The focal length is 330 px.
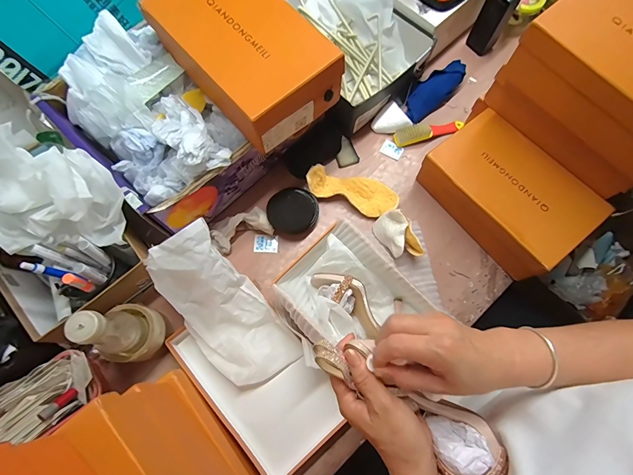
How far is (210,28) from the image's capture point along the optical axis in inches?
20.40

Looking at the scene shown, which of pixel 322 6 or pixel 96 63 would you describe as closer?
pixel 96 63

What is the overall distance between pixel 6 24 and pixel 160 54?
0.20 metres

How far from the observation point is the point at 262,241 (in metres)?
0.65

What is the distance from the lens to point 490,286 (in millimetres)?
610

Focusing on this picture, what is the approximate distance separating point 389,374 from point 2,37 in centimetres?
71.5

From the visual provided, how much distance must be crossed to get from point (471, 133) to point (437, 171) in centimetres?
10.0

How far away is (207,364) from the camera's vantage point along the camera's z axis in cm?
56.8

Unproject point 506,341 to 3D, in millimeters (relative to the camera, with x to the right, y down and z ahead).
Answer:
(180, 98, 296)

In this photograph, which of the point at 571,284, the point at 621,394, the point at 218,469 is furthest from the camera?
the point at 571,284

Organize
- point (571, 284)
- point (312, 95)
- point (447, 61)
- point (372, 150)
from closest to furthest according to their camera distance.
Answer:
point (312, 95), point (372, 150), point (447, 61), point (571, 284)

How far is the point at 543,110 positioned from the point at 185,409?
716 millimetres

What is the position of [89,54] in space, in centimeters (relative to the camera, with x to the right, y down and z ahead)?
(-36.8, -29.6, 57.5)

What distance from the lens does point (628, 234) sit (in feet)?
3.38

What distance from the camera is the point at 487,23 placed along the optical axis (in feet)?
2.42

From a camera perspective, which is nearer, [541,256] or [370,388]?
[370,388]

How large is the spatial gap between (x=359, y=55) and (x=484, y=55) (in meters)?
0.31

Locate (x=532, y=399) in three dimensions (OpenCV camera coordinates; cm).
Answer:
(20.7, 15.6, 29.7)

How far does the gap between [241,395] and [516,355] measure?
0.44m

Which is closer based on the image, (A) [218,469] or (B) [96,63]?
(A) [218,469]

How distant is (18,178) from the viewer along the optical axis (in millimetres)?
467

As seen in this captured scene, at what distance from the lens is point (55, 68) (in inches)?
22.89

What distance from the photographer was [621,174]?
49.3 centimetres
